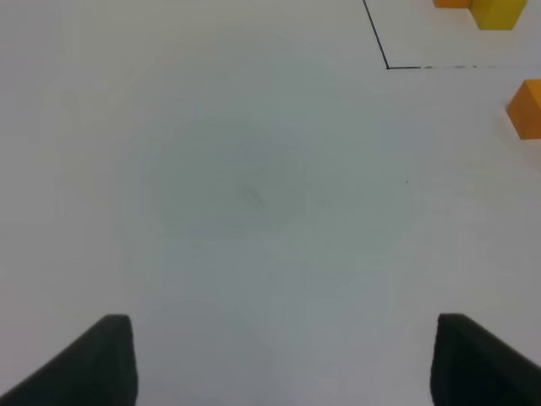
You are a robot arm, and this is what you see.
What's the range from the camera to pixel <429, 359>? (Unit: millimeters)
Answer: 97 mm
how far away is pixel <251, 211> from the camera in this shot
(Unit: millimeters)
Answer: 402 mm
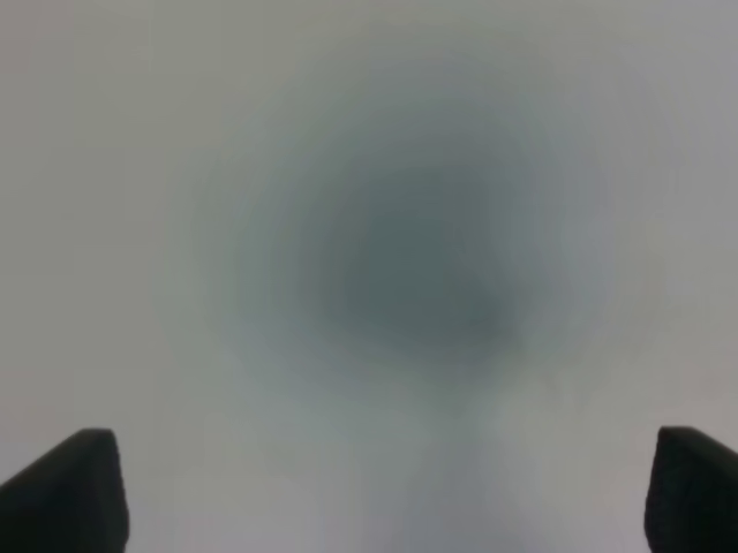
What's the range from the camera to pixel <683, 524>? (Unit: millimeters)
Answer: 108 mm
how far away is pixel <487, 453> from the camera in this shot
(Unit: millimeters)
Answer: 382 mm
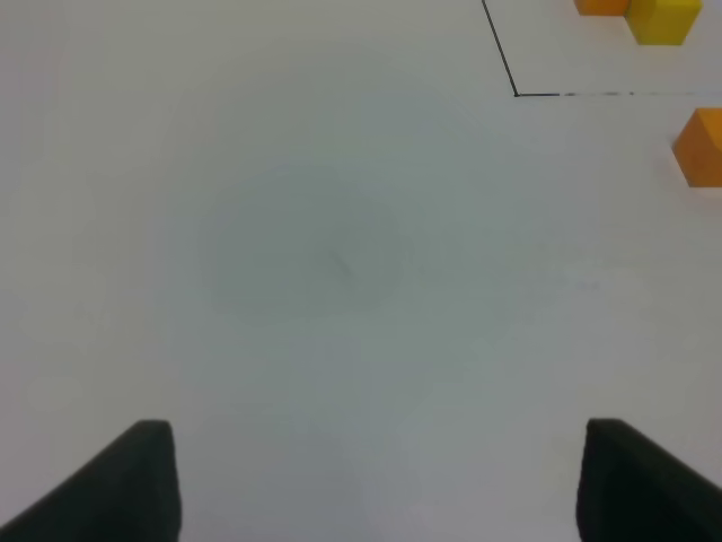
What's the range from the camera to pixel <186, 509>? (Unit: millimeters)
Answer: 322 mm
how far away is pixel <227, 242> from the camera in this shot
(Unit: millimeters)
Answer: 414 mm
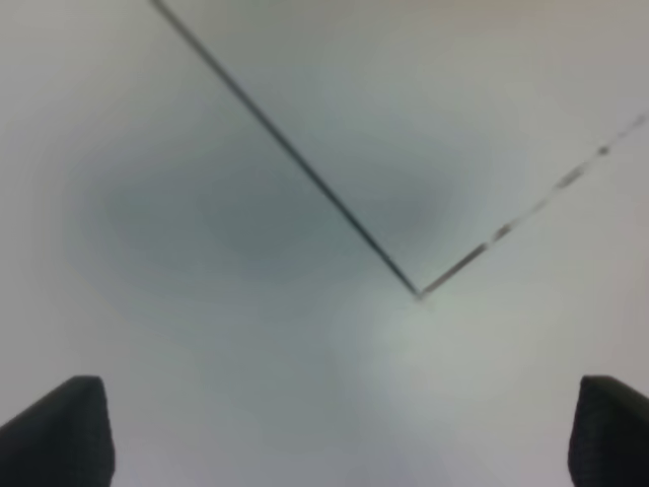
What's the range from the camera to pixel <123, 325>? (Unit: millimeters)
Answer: 268 mm
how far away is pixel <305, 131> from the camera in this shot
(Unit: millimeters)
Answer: 257 mm
